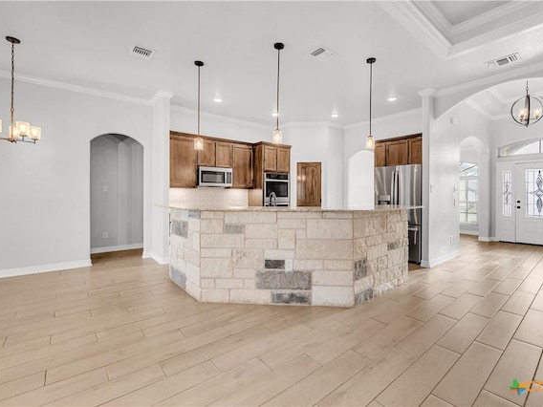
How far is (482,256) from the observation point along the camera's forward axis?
5.37m

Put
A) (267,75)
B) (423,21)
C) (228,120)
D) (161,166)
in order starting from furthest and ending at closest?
(228,120), (161,166), (267,75), (423,21)

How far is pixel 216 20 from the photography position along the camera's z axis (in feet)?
9.64

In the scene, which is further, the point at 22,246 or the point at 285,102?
the point at 285,102

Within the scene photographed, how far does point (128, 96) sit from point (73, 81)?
0.83 m

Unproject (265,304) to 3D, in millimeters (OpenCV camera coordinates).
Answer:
(-62, 1123, 3128)

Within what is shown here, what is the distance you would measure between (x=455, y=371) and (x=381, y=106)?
5.00 meters

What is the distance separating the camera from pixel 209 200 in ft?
20.2

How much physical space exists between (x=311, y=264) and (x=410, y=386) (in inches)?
58.7

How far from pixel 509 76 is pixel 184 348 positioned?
533 centimetres

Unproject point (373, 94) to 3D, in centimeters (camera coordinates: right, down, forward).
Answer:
(184, -197, 496)

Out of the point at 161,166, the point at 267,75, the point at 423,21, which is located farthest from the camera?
the point at 161,166

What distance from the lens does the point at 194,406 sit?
1.62 meters

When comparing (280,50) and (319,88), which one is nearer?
(280,50)

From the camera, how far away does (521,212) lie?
22.3 feet

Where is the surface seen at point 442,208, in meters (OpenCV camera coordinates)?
(3.19, 0.10, 5.08)

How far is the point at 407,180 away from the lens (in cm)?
514

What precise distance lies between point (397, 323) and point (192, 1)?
11.8 feet

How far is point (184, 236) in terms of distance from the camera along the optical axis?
11.8 ft

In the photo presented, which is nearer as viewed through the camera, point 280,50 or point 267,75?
point 280,50

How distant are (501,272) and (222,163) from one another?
5.37 m

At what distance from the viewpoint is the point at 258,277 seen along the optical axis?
10.3ft

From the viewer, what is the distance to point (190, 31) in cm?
314
